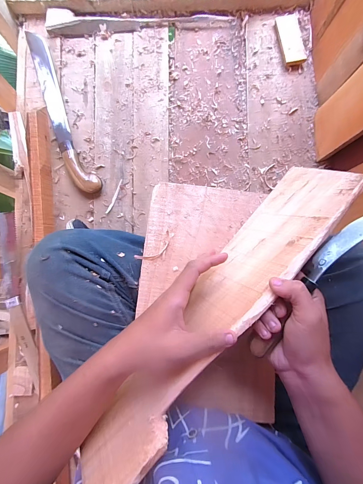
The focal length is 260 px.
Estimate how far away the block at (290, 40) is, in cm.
60.0
